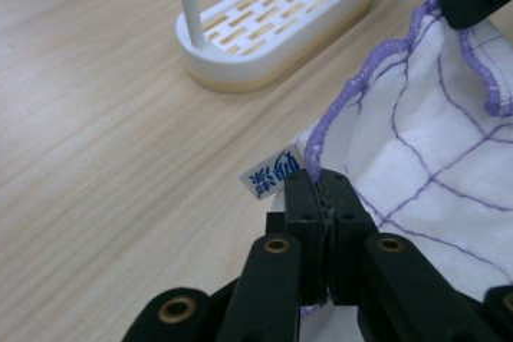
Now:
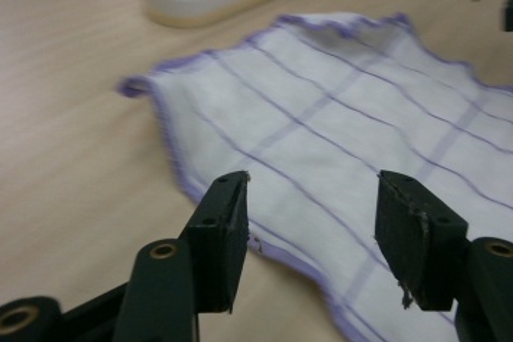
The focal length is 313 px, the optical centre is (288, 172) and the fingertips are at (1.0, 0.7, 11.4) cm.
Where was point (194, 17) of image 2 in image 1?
[255, 79]
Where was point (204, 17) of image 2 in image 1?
[267, 76]
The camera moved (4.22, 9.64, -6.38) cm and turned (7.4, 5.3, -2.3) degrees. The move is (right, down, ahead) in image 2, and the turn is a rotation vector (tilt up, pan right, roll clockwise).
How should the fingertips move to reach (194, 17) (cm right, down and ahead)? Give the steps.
Match in image 1: (255, 79)
Lens distortion: small
Without the rotation = (255, 79) rotated by (-7.4, -5.3, 2.3) degrees = (230, 119)
Parallax in y = 119 − 17 = 102 px
Pixels from centre = 119 − 172 = -53 px
Depth = (focal length × move down − pixels from centre × move ahead) / parallax = (313 × 9.64 − (-53) × (-6.38)) / 102 = (3017.32 − 338.14) / 102 = 2679.18 / 102 = 26.3 cm
Right of the camera = (x − centre x) × depth / focal length = (194 − 288) × 26.3 / 313 = -7.9 cm
Down from the camera = (y − centre y) × depth / focal length = (17 − 172) × 26.3 / 313 = -13.0 cm
Offset = (right, down, depth) − fingertips = (-7.9, -13.0, 26.3) − (1.0, 0.7, 11.4) = (-8.9, -13.7, 14.9) cm
Would closing now pinch that exact spot? no
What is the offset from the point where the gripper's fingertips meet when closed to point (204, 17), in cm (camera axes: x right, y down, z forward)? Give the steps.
Match in image 1: (267, 76)
Lens distortion: small
Without the rotation = (267, 76) rotated by (-7.4, -5.3, 2.3) degrees = (242, 117)
Parallax in y = 117 − 17 = 100 px
Pixels from centre = 117 − 172 = -55 px
Depth = (focal length × move down − pixels from centre × move ahead) / parallax = (313 × 9.64 − (-55) × (-6.38)) / 100 = (3017.32 − 350.9) / 100 = 2666.42 / 100 = 26.7 cm
Right of the camera = (x − centre x) × depth / focal length = (204 − 288) × 26.7 / 313 = -7.2 cm
Down from the camera = (y − centre y) × depth / focal length = (17 − 172) × 26.7 / 313 = -13.2 cm
Offset = (right, down, depth) − fingertips = (-7.2, -13.2, 26.7) − (1.0, 0.7, 11.4) = (-8.2, -13.9, 15.3) cm
Would closing now pinch that exact spot? no
